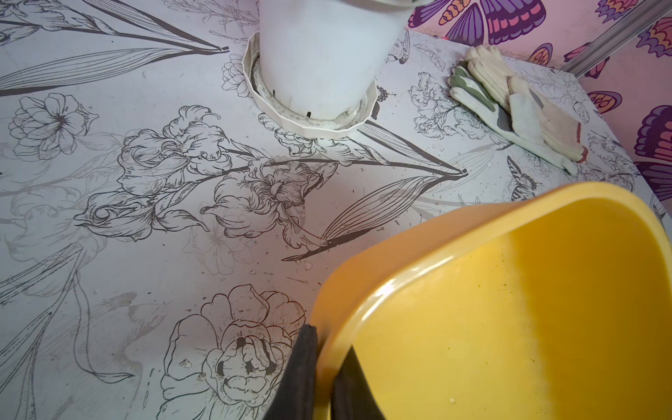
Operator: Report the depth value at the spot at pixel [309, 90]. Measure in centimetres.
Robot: The depth is 24 centimetres.
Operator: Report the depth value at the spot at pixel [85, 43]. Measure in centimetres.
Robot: The depth is 24 centimetres.
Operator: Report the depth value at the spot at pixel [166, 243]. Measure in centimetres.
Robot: The depth is 19 centimetres.
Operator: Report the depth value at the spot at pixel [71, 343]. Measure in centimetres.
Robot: The depth is 15 centimetres.
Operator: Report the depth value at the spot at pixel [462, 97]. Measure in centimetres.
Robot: The depth is 37 centimetres.
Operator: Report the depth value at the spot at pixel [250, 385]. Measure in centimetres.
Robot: The depth is 17 centimetres.
